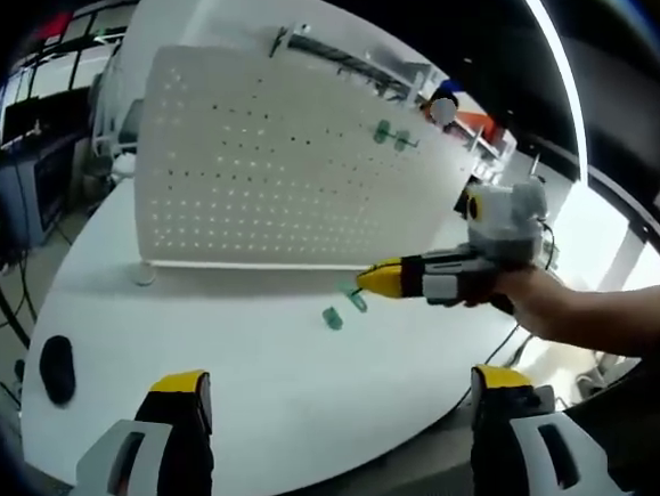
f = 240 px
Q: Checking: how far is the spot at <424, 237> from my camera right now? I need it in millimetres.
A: 633 mm.
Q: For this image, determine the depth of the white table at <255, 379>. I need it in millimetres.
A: 275 mm.
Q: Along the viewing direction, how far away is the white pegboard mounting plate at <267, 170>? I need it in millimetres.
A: 366 mm.
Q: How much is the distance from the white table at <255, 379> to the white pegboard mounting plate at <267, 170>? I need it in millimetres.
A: 309 mm.
